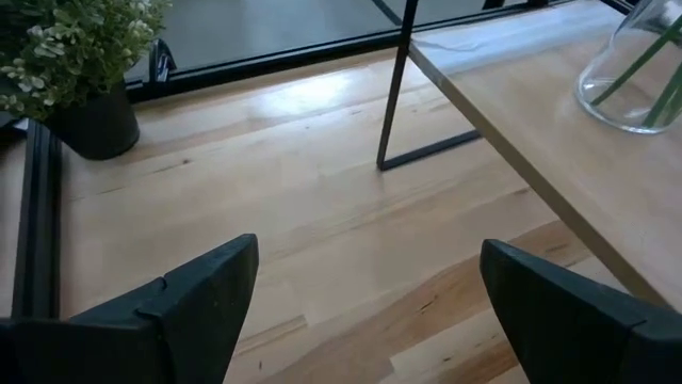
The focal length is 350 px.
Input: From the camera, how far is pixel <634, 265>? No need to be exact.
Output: 15 cm
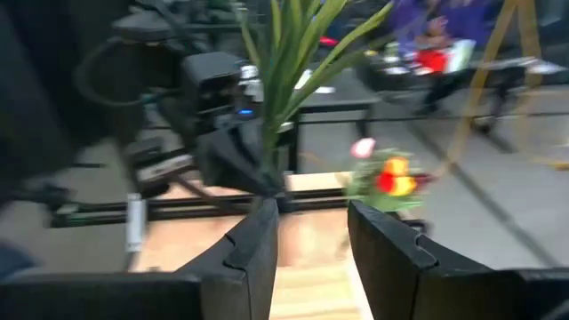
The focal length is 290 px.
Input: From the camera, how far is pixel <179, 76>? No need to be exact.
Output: 30 cm
